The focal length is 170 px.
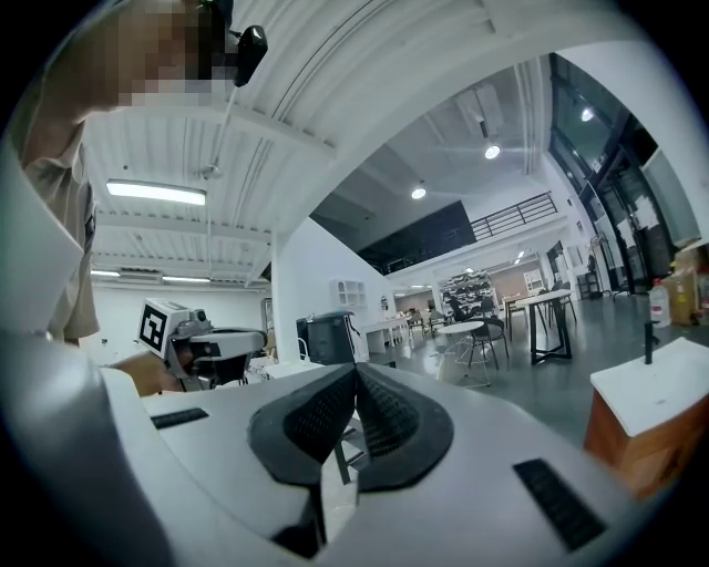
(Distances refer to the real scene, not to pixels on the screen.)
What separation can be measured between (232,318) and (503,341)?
6.90m

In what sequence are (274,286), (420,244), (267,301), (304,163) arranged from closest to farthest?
1. (304,163)
2. (274,286)
3. (267,301)
4. (420,244)

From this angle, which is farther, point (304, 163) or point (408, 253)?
point (408, 253)

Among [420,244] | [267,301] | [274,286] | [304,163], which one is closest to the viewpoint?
[304,163]

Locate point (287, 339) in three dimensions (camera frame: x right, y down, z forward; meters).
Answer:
(-0.978, 0.840, 2.137)

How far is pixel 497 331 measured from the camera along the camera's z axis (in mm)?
1879

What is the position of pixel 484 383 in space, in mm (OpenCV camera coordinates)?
(1393, 1153, 1386)

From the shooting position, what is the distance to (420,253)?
7.81 meters

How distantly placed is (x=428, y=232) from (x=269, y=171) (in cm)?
740.8

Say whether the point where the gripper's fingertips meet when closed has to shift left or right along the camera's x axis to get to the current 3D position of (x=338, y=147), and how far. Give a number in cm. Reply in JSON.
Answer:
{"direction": "left", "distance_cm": 18.4}

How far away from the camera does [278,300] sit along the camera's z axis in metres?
2.21

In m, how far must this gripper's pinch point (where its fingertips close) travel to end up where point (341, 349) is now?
2.27

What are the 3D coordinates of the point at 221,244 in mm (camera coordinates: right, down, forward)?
(-2706, -691, 2713)

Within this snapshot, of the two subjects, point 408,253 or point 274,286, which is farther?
point 408,253

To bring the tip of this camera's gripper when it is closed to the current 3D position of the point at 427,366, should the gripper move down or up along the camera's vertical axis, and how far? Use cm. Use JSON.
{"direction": "down", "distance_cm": 140.3}

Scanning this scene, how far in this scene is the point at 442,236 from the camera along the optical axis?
6.87m

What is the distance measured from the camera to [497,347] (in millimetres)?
2331

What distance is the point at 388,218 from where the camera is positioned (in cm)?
820.0

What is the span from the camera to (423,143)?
4644 millimetres

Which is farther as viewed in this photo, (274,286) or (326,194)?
(274,286)

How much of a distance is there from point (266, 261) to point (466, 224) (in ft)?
23.99

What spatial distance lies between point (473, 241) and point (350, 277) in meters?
5.23

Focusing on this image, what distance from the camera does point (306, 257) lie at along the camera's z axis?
3.69 m

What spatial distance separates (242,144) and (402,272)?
24.157 feet

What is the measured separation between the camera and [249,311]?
4.74 meters

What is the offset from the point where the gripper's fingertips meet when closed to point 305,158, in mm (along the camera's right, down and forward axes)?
(-552, -1329, 1392)

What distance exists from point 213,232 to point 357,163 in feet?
7.85
